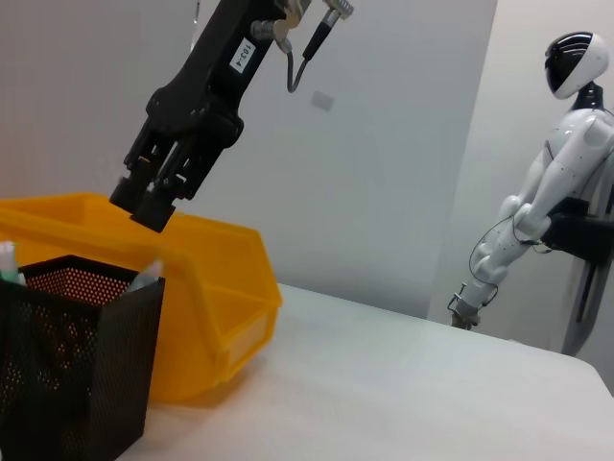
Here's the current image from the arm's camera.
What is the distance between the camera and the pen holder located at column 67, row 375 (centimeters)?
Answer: Somewhere near 32.0 cm.
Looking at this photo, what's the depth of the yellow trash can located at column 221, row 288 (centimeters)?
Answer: It's roughly 54.5 cm from the lens.
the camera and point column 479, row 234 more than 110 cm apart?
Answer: Yep
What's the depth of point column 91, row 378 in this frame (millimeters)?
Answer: Around 317 mm.
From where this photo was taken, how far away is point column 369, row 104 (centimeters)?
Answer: It's 81.4 cm away.
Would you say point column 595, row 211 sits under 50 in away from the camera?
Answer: Nope
